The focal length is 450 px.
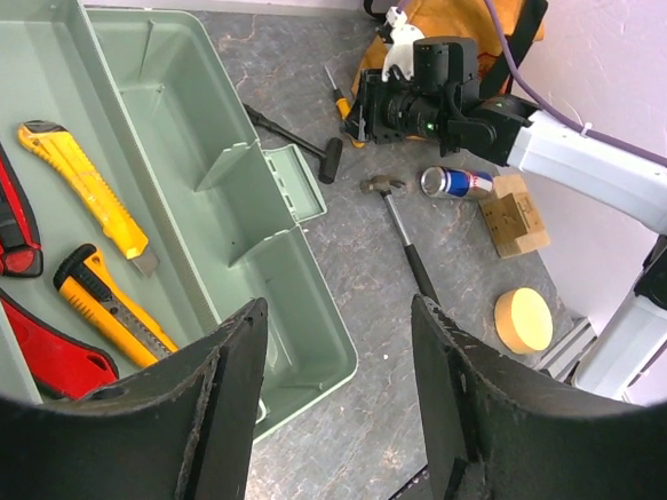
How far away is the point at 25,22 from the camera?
0.362 m

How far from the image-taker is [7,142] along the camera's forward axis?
33.3 cm

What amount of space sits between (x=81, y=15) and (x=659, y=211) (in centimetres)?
54.4

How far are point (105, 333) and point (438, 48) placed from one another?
0.427 m

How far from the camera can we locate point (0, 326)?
21.0 cm

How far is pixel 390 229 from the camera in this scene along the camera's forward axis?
27.38 inches

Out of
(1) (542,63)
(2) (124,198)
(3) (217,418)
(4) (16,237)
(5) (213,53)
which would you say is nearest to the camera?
(3) (217,418)

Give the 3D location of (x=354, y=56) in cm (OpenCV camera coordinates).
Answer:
(3.6, -34.0, 78.2)

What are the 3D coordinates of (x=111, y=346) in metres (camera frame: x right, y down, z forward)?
(-0.162, 0.070, 0.329)

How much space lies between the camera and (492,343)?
0.737m

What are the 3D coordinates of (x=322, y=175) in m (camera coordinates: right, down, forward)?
(-0.016, -0.107, 0.645)

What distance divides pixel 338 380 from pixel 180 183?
291 mm

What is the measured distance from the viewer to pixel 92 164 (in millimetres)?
352

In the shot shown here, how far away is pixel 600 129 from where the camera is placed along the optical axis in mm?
788

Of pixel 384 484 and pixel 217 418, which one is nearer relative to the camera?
pixel 217 418

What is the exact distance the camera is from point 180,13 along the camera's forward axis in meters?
0.472

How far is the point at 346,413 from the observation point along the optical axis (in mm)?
555

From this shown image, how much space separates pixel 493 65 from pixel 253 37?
0.358 metres

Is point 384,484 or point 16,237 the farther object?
point 384,484

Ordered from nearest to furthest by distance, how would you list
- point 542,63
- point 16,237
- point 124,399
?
1. point 124,399
2. point 16,237
3. point 542,63

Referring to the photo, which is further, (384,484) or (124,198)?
(384,484)

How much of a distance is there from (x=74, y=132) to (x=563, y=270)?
2.890ft

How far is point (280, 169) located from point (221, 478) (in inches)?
17.05
